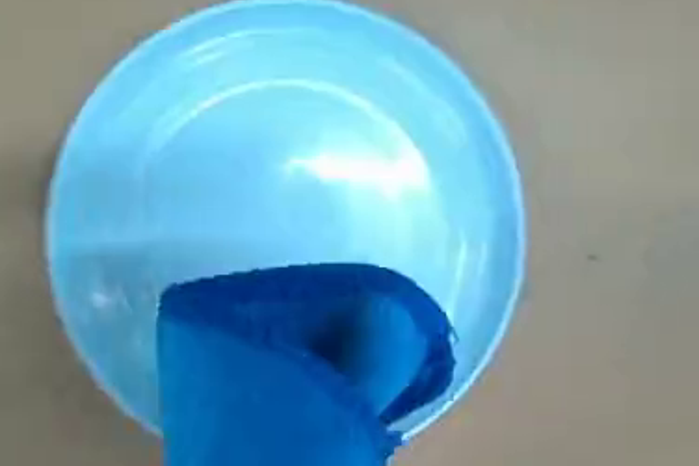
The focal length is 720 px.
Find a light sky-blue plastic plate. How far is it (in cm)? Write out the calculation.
Pixel: (276, 130)
Edge pixels: (49, 209), (523, 219)
Apparent size = sqrt((523 - 49)^2 + (219 - 209)^2) = 474 px
Real size ≈ 19.5 cm
Distance from the camera = focal length * real size / apparent size = 720 * 19.5 / 474 = 29.6 cm
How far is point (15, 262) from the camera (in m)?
0.31
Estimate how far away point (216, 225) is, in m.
0.31
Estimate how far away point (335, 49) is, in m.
0.29
